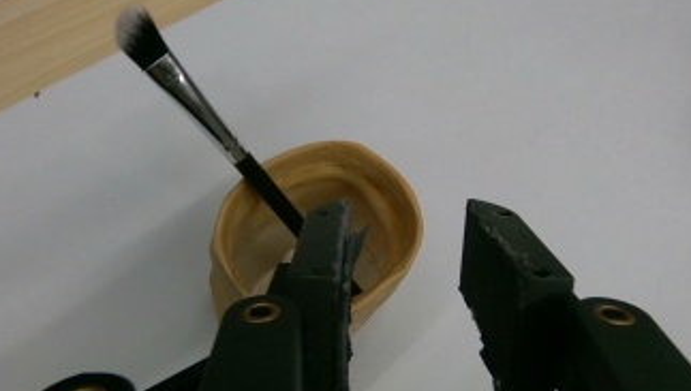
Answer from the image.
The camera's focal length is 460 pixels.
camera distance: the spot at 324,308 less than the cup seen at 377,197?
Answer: Yep
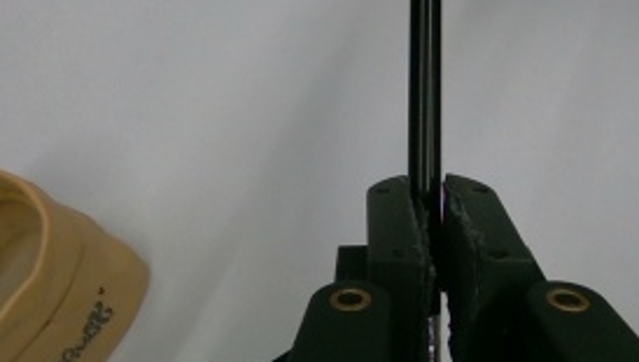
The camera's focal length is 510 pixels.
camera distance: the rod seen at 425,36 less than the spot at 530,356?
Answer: Nope
